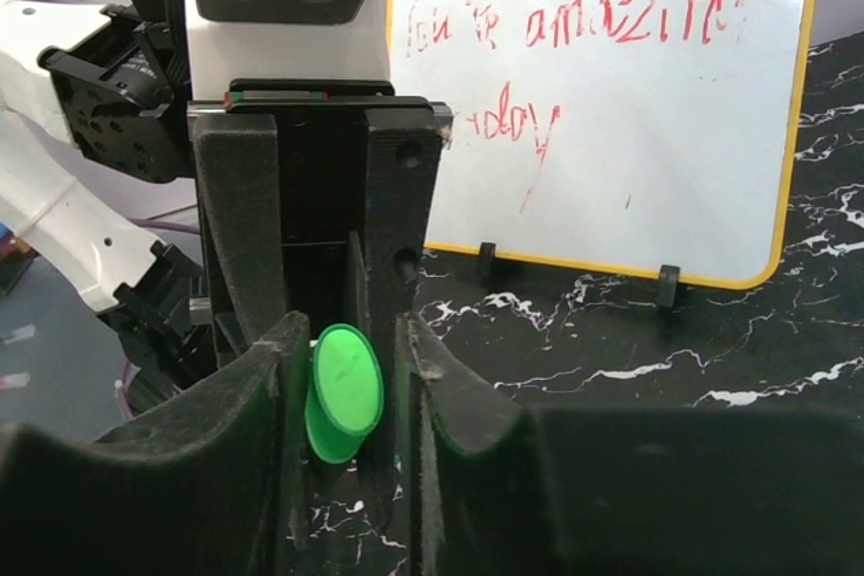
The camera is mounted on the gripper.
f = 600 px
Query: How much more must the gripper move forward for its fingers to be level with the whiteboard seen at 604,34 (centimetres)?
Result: Approximately 34 centimetres
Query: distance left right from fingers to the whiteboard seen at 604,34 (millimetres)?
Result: 185 millimetres to the right
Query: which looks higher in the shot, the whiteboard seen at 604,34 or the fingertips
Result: The whiteboard seen at 604,34
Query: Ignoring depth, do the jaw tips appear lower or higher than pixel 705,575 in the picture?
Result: Higher
